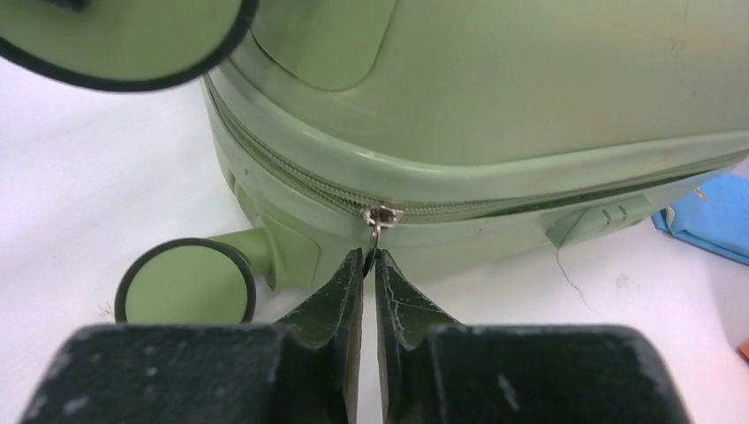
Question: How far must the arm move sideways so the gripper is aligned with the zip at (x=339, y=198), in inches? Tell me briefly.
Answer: For the zip at (x=339, y=198): 0.4 inches to the left.

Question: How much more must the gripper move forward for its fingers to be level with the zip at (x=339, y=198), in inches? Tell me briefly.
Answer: 0.3 inches ahead.

